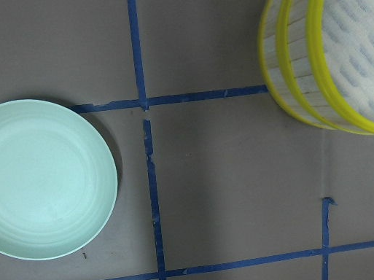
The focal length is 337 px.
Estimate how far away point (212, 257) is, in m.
0.48
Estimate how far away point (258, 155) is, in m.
0.46
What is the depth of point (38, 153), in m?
0.43
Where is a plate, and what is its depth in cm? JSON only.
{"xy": [33, 179], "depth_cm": 43.6}
